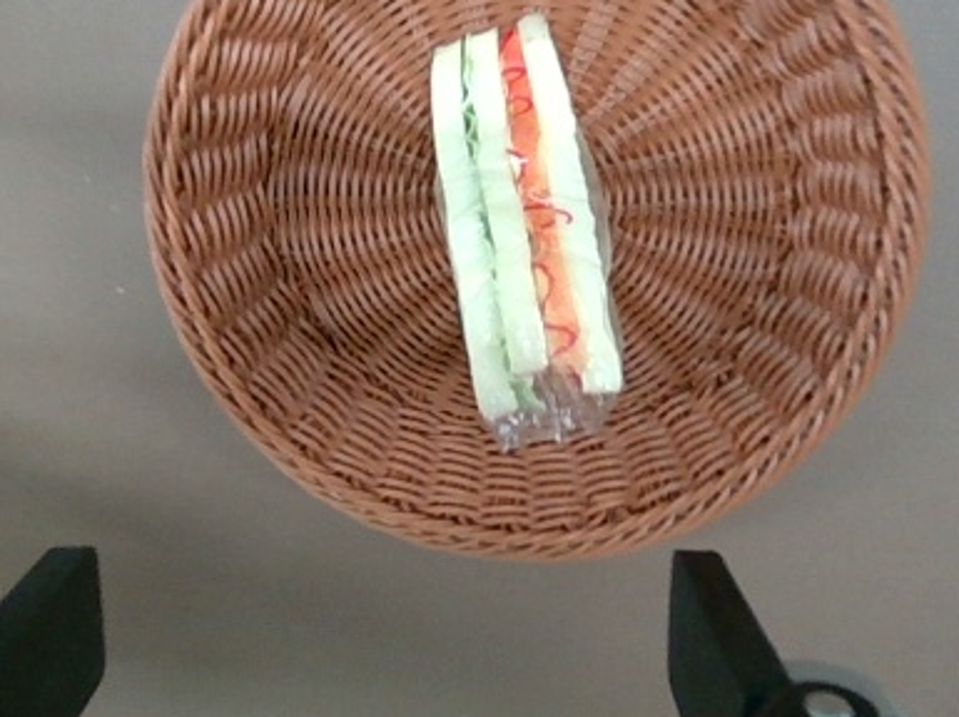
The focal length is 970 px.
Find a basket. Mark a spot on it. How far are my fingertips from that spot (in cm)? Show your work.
Where the fingertips would meet: pixel (393, 563), depth ≈ 16.3 cm
Basket: pixel (285, 267), depth ≈ 42.1 cm
Forward = object depth − fingertip depth = 42.1 − 16.3 = 25.8 cm
Right of the fingertips ≈ -6.6 cm
Down from the fingertips ≈ -4.7 cm
Straight-line distance = √(forward² + right² + down²) = √(25.8² + (-6.6)² + (-4.7)²) = 27.0 cm
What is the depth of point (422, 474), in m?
0.415
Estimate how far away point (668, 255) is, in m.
0.401
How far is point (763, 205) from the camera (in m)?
0.394
